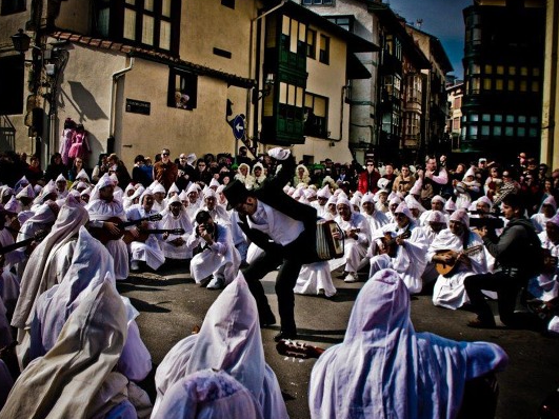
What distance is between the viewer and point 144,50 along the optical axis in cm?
1787

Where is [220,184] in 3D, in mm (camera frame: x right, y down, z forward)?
(-1541, -647, 14195)

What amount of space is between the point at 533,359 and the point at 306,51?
83.3ft

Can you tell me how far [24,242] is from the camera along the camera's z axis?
651 centimetres

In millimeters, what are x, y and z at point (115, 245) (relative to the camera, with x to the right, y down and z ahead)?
(-2721, 602, 8960)

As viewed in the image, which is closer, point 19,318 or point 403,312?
point 403,312

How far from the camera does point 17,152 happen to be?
1869 cm

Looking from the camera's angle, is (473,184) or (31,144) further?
(31,144)

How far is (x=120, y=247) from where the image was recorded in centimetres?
902

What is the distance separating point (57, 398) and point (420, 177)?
1158cm

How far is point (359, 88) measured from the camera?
37716 millimetres

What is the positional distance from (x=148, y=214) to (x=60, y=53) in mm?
9463

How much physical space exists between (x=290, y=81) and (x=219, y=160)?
35.2 ft

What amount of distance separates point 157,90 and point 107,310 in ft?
54.3

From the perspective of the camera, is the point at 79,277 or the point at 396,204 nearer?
the point at 79,277

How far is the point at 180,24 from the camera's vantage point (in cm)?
2028

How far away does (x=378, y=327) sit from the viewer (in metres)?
2.84

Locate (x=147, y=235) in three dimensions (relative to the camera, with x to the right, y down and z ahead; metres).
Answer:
(-2.36, 0.46, 9.70)

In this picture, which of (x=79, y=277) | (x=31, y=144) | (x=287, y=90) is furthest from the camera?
(x=287, y=90)

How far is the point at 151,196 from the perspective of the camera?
1080 centimetres

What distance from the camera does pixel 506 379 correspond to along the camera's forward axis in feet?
17.4

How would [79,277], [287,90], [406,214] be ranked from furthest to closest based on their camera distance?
[287,90], [406,214], [79,277]

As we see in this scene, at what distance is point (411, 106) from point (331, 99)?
20.3 metres
